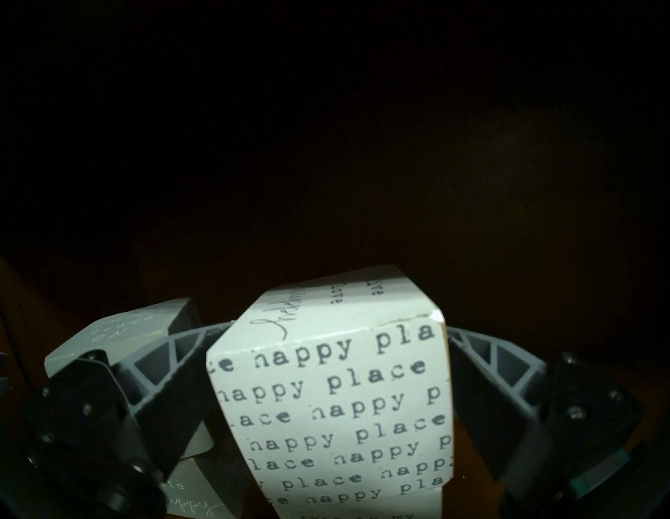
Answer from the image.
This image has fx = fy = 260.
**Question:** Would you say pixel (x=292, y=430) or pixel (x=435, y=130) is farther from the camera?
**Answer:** Pixel (x=435, y=130).

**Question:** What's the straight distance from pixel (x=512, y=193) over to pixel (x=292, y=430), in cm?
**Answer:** 26.9cm.

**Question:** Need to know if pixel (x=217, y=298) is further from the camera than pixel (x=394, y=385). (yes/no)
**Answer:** Yes.

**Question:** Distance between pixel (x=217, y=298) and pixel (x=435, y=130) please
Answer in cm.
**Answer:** 38.2cm.

